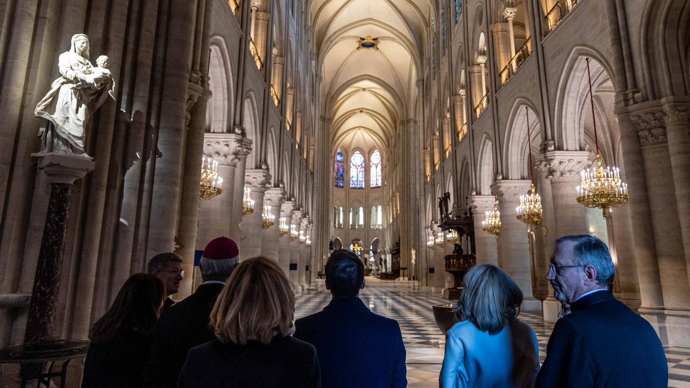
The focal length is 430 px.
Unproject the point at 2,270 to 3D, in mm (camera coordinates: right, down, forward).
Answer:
(-2973, 665, 3721)

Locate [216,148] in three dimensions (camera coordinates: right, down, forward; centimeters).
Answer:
(-298, -106, 993)

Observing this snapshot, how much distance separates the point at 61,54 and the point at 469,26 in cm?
1637

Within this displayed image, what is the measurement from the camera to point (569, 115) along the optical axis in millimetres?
10227

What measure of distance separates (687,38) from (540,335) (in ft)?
19.8

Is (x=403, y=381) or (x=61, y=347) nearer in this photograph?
(x=403, y=381)

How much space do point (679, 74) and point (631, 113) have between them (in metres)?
0.92

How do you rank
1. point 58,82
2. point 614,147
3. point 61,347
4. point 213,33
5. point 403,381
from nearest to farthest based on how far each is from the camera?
1. point 403,381
2. point 61,347
3. point 58,82
4. point 213,33
5. point 614,147

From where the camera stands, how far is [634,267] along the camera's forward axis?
11570mm

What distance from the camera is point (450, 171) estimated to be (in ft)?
70.5

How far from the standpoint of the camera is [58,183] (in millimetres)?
3863

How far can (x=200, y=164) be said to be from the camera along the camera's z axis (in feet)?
24.4

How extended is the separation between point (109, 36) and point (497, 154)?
11705 mm

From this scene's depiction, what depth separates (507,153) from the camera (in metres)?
13.5

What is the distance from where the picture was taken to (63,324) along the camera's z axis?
14.2 ft

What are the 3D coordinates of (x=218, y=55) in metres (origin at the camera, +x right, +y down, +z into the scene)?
(-2.90, -3.17, 9.84)

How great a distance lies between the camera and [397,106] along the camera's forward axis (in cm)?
3825

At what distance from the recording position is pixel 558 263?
155 centimetres

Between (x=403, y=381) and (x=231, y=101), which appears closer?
(x=403, y=381)

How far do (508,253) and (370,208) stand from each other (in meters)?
43.7

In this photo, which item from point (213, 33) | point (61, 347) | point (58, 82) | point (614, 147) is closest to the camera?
point (61, 347)

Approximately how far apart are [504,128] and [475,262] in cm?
580

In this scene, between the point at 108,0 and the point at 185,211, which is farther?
the point at 185,211
